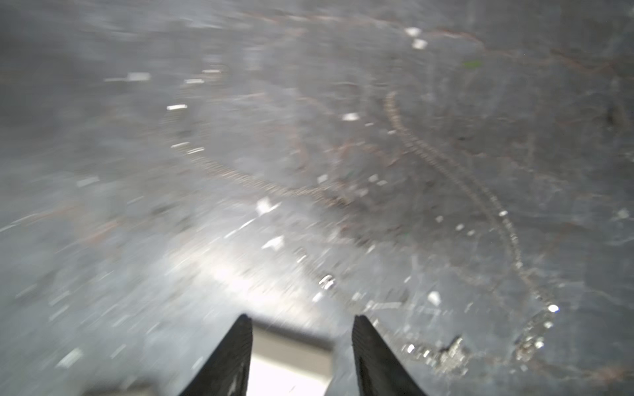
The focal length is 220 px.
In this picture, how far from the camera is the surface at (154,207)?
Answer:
15.0 centimetres.
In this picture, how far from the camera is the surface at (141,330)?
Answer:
16.7 centimetres.
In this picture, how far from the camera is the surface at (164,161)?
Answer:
14.4 centimetres.
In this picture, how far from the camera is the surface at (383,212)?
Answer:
13.9 centimetres.
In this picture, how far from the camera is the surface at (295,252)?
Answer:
14.8 centimetres.
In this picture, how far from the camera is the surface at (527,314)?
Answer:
14.3 centimetres.
